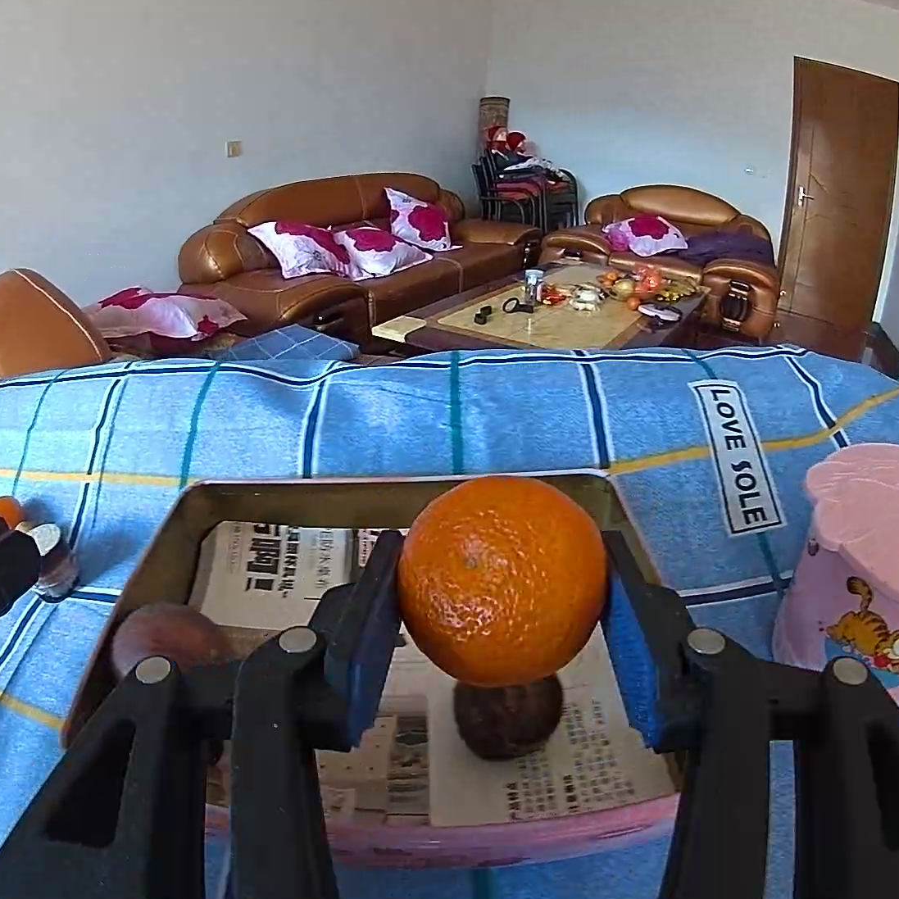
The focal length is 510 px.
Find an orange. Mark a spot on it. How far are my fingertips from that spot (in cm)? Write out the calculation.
Where the fingertips would meet: pixel (500, 551), depth ≈ 12.9 cm
Orange: pixel (501, 564), depth ≈ 9.2 cm
Forward = object depth - fingertip depth = 9.2 - 12.9 = -3.7 cm
Right of the fingertips ≈ 0.0 cm
Down from the fingertips ≈ -0.8 cm
Total distance = √(forward² + right² + down²) = √((-3.7)² + 0.0² + (-0.8)²) = 3.8 cm
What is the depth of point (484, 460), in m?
0.260
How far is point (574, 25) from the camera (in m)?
3.253
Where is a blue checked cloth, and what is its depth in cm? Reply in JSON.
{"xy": [83, 475], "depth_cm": 23.6}
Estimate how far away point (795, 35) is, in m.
2.514
